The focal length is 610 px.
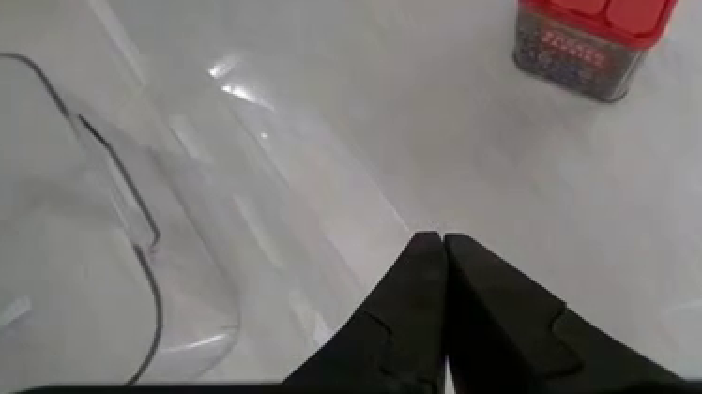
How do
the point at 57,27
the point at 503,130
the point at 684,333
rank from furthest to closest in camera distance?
the point at 57,27 → the point at 503,130 → the point at 684,333

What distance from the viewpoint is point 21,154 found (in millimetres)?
399

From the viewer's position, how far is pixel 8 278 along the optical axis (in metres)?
0.38

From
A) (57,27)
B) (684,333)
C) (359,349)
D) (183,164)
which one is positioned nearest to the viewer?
(359,349)

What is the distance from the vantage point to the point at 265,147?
1.195 feet

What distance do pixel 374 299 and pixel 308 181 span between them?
27.8 cm

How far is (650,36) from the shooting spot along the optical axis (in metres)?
0.25

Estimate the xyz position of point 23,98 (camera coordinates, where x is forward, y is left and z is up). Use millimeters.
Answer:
(408, 214, 65)

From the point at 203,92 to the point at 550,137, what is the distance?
210 millimetres

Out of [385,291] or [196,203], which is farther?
[196,203]

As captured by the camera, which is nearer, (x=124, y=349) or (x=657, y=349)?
(x=657, y=349)

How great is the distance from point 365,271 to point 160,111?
16.4 centimetres

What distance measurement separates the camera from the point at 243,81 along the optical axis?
14.79 inches

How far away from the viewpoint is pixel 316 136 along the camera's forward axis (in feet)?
1.18

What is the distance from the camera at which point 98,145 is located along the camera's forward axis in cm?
38.8

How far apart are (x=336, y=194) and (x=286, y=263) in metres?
0.05

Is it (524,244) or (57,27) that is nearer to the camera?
(524,244)

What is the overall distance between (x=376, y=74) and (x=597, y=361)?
0.31 metres

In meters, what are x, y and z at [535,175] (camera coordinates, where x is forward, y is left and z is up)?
(0.326, -0.101, 0.012)

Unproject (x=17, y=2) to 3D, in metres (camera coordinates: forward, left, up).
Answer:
(0.425, 0.230, 0.135)

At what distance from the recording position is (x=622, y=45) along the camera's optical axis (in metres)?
0.26

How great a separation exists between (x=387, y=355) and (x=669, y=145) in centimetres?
30.3

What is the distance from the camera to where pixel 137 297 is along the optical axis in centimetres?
36.3
